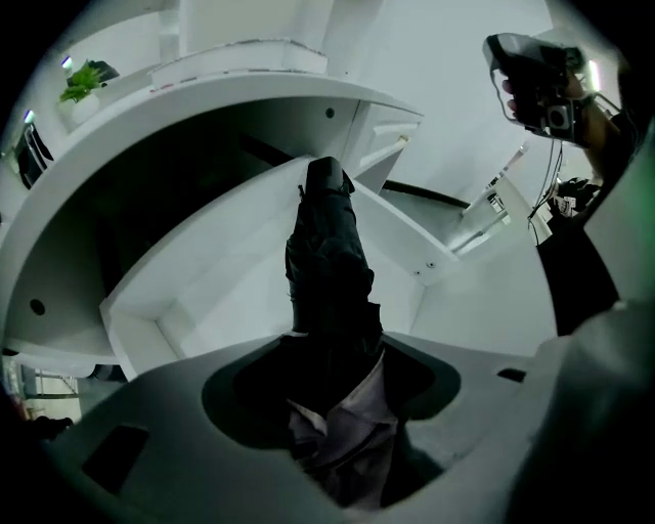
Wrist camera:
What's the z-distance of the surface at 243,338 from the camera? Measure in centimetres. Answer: approximately 16.5 centimetres
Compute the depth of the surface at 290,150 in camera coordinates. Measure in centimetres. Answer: approximately 25.7 centimetres
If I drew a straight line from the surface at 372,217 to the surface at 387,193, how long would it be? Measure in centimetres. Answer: approximately 144.1 centimetres
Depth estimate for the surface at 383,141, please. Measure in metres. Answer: approximately 0.287 metres
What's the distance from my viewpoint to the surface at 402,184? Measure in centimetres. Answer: approximately 141.1 centimetres
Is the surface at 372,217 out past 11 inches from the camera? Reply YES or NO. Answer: NO
